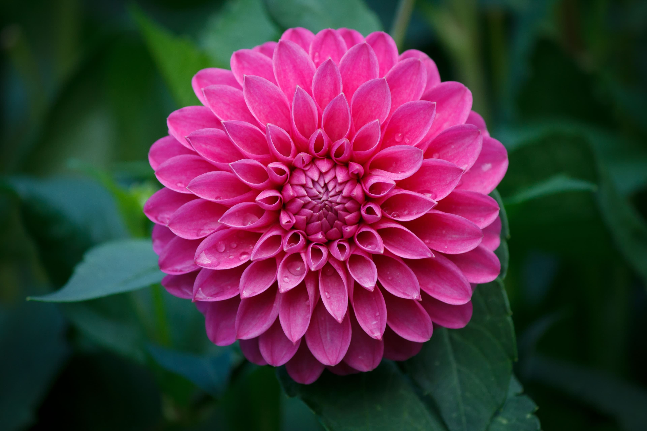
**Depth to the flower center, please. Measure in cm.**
From the lens, the flower center is about 22.2 cm away.

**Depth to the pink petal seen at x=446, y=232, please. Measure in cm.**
From the lens, the pink petal seen at x=446, y=232 is about 21.6 cm away.

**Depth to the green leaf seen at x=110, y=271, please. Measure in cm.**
From the lens, the green leaf seen at x=110, y=271 is about 25.2 cm away.

